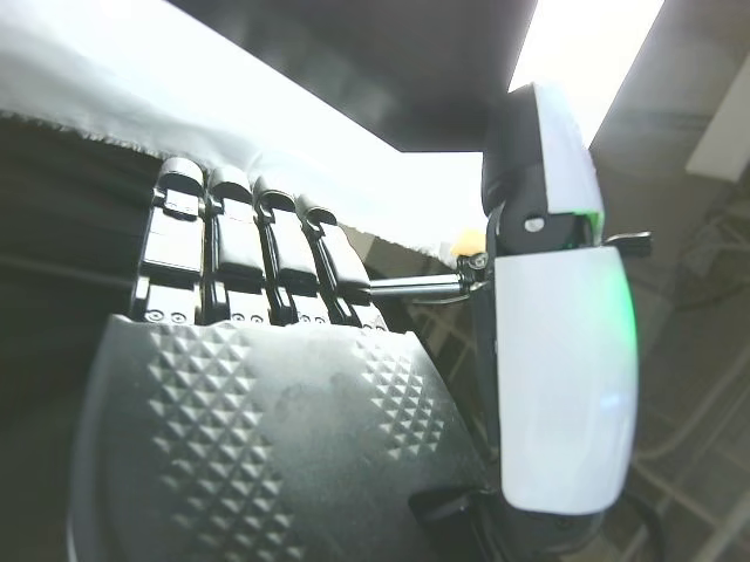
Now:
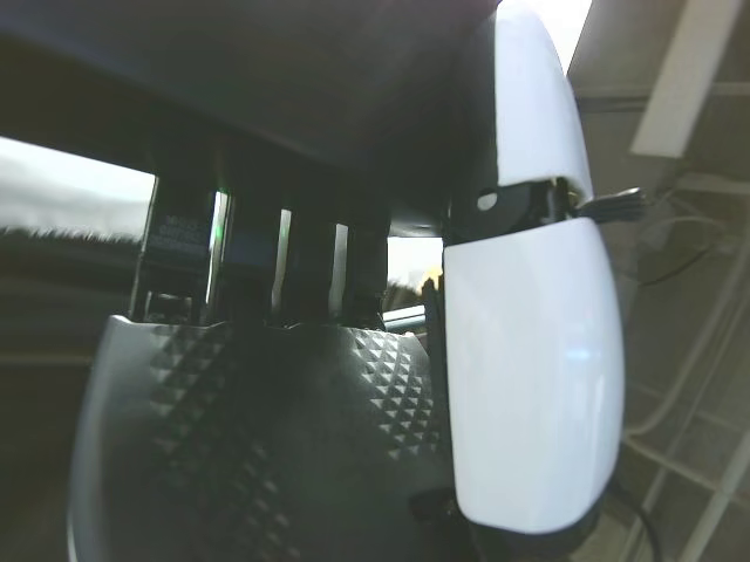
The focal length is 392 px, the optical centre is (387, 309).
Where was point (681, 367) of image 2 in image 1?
[703, 398]
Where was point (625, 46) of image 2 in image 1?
[695, 59]
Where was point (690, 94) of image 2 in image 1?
out of view
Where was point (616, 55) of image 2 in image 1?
[685, 68]
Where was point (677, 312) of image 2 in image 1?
[708, 341]
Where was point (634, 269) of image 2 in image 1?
[669, 292]
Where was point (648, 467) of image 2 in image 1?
[653, 493]
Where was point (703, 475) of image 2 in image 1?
[708, 511]
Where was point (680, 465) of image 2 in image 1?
[685, 497]
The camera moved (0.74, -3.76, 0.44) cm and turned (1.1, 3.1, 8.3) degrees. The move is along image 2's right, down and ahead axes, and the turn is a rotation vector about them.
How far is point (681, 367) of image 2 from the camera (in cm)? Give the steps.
Same point in image 1: (703, 398)
Lens distortion: too large to triangulate
Estimated depth ~ 181.6 cm
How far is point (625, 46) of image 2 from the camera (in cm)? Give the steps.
Same point in image 1: (695, 59)
Lens distortion: too large to triangulate
Estimated depth ~ 170.4 cm
